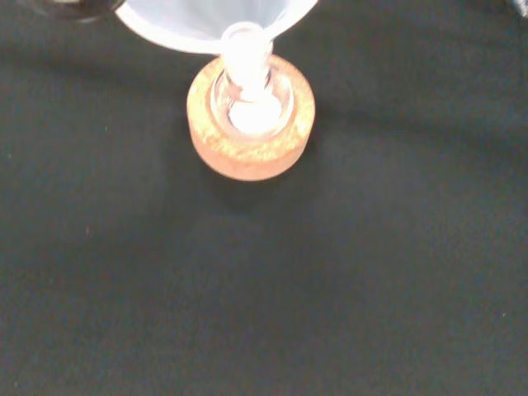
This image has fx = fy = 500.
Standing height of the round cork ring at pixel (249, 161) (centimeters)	2.9
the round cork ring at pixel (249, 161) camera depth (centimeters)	30.1
